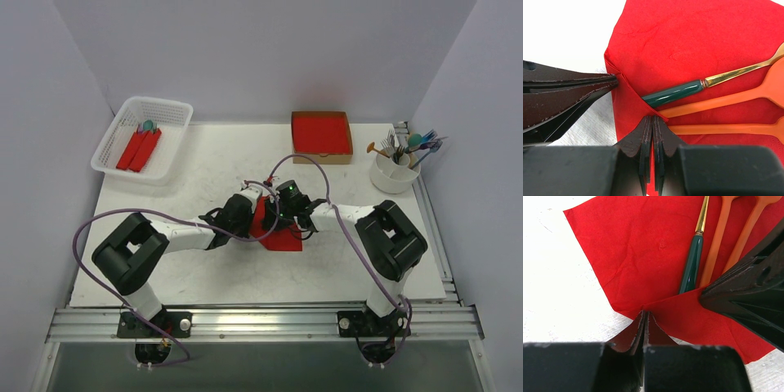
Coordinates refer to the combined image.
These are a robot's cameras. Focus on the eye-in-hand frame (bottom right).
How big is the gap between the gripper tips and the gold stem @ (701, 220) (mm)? about 98 millimeters
